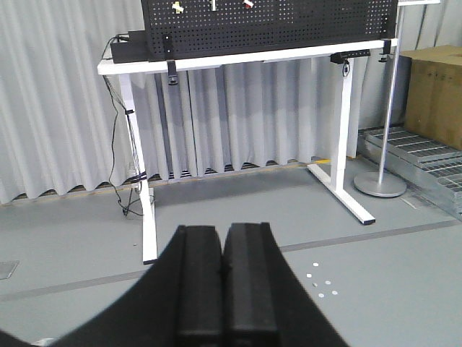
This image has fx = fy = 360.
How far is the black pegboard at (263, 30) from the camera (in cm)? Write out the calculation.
Actual size ≈ 97.5 cm
Edges: (146, 30), (394, 30)
Size in pixels = 394 − 146 = 248 px
Depth = focal length × actual size / size in pixels = 360 × 97.5 / 248 = 141.5 cm
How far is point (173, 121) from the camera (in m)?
2.089
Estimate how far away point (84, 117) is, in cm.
203.5
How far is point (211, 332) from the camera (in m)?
0.072
